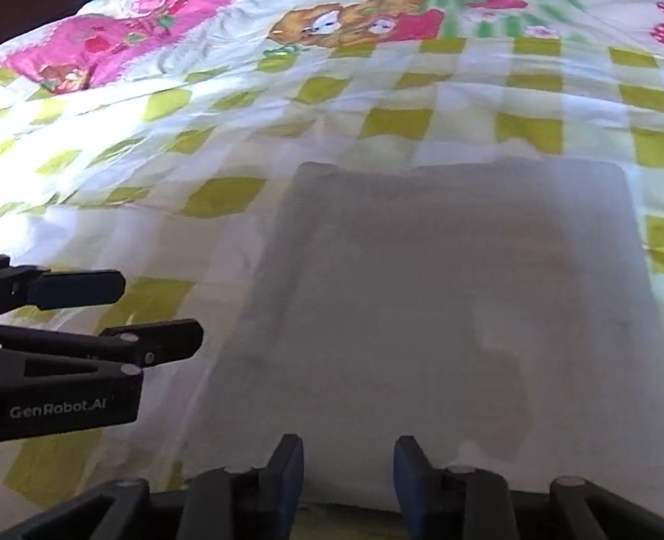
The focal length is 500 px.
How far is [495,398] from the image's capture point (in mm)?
177

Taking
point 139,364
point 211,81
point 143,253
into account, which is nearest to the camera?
point 139,364

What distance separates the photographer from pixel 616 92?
1.318 feet

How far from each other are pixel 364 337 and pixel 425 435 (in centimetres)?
5.5

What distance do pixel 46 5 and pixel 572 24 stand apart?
123.3cm

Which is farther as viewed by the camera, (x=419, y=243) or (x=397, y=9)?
(x=397, y=9)

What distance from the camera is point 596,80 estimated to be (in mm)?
428

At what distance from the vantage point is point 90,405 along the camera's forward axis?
149 millimetres

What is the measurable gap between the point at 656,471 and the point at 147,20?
4.043 ft

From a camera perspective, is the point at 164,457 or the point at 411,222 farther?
the point at 411,222

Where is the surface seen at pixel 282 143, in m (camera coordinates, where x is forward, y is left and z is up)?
(0.420, 0.042, 0.108)

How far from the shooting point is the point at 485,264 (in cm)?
23.2

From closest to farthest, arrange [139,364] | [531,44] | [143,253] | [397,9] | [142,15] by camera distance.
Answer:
[139,364]
[143,253]
[531,44]
[397,9]
[142,15]

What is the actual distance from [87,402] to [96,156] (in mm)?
486

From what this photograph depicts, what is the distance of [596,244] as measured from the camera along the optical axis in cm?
22.6

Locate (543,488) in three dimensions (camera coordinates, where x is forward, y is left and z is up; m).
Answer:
(0.142, -0.068, -0.069)

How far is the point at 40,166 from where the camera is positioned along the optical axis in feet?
1.90

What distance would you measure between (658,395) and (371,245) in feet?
0.50

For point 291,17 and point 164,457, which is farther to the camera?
point 291,17

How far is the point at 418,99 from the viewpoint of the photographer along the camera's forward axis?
43.8 cm

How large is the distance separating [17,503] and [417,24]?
27.09 inches

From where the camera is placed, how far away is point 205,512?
7.4cm

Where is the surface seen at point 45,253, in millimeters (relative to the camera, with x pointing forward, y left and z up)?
(390, 248, 21)
